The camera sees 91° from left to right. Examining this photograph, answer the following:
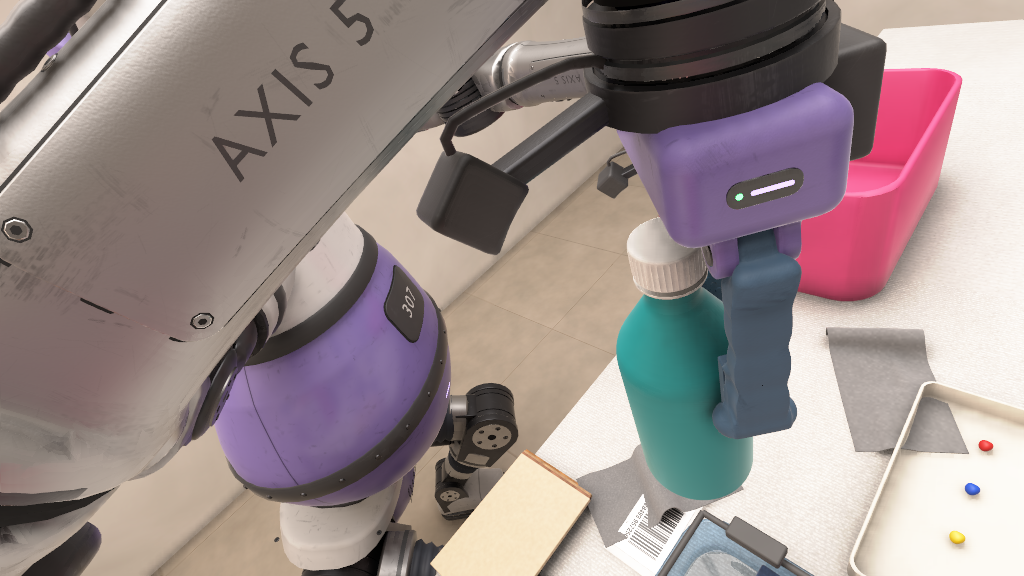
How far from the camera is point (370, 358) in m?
0.655

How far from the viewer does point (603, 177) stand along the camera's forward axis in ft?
1.640

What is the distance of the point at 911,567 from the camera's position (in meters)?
0.418

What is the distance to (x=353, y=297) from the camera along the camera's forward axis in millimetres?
646

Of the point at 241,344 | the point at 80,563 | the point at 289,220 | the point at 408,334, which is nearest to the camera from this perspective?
the point at 289,220

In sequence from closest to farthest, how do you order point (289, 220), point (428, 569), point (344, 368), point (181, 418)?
1. point (289, 220)
2. point (181, 418)
3. point (344, 368)
4. point (428, 569)

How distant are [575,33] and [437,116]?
5.882 ft

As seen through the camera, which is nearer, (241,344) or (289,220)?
(289,220)

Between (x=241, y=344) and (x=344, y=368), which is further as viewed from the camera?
(x=344, y=368)

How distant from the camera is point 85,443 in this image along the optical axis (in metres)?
0.103

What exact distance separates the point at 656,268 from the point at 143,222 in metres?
0.148

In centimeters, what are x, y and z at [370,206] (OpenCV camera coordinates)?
(-48.4, -27.9, 173.4)

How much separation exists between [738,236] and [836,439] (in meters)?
0.489

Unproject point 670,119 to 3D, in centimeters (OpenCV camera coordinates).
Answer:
(4.1, -4.4, 13.3)

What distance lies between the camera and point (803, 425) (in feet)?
1.761

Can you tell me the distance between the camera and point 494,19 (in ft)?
0.333

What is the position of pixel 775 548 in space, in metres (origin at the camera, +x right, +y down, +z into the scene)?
(0.211, 0.208, 0.405)

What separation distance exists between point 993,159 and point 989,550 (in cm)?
61.4

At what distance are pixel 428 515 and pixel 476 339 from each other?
0.662m

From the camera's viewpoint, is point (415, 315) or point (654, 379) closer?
point (654, 379)

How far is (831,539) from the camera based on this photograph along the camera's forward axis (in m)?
0.452

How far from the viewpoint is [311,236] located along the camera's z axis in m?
0.112

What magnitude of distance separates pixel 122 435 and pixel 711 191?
147 mm
